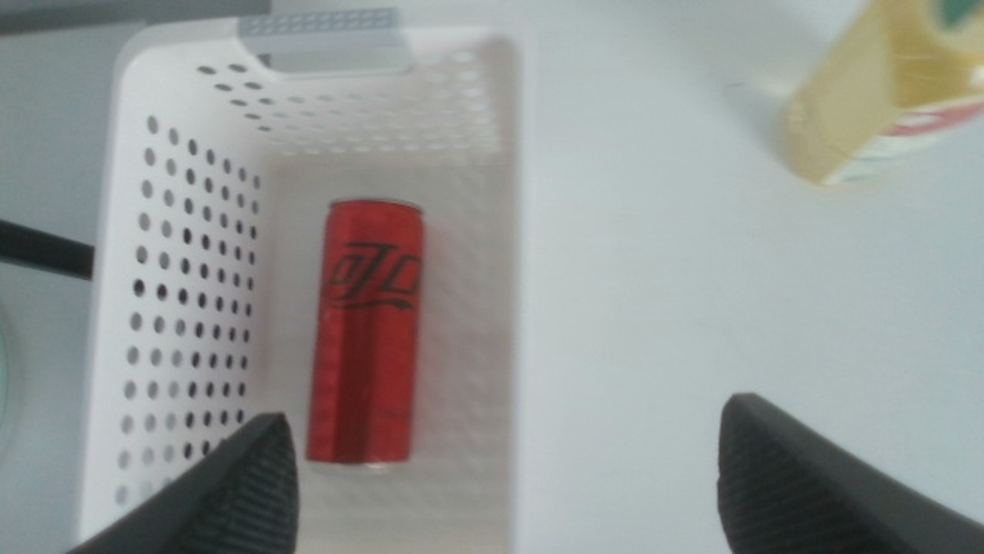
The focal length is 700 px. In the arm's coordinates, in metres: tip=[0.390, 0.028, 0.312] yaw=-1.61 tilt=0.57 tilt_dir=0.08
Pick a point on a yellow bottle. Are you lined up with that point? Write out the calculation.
Yellow bottle: at (894, 91)
Spot straight below the gripper: (547, 430)
Error right in the image: about 0.153 m
Error up in the image: about 0.135 m
Image right, in the arm's axes = (cos(yaw), sin(yaw)) = (cos(-1.61), sin(-1.61)) = (-0.039, -0.999)
Image up, in the arm's axes = (-sin(yaw), cos(yaw)) = (0.999, -0.039)
Move = error right * image right + error up * image up = 0.153 * (-0.039, -0.999) + 0.135 * (0.999, -0.039) = (0.129, -0.158) m
New position = tip + move = (0.390, 0.028) + (0.129, -0.158) = (0.519, -0.130) m
Distance to move = sqrt(0.129^2 + (-0.158)^2) = 0.204 m
Lined up (within 0.02 m)? 0.204 >= 0.02, so no
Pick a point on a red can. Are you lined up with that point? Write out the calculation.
Red can: at (360, 417)
Spot straight below the gripper: (547, 430)
Error right in the image: about -0.089 m
Error up in the image: about 0.010 m
Image right, in the arm's axes = (cos(yaw), sin(yaw)) = (cos(-1.61), sin(-1.61)) = (-0.039, -0.999)
Image up, in the arm's axes = (-sin(yaw), cos(yaw)) = (0.999, -0.039)
Move = error right * image right + error up * image up = -0.089 * (-0.039, -0.999) + 0.010 * (0.999, -0.039) = (0.013, 0.089) m
New position = tip + move = (0.390, 0.028) + (0.013, 0.089) = (0.403, 0.117) m
Distance to move = sqrt(0.013^2 + 0.089^2) = 0.090 m
Lined up (within 0.02 m)? 0.090 >= 0.02, so no
